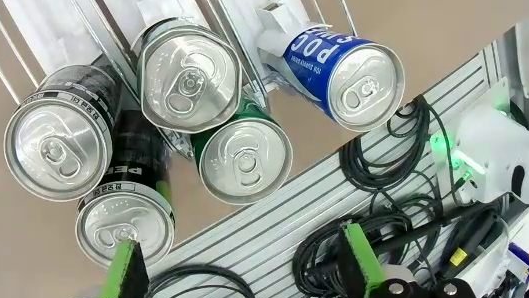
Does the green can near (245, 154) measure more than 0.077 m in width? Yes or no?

No.

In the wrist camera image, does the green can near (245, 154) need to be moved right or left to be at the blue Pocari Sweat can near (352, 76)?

Right.

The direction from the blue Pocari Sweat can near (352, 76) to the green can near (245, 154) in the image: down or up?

Down.

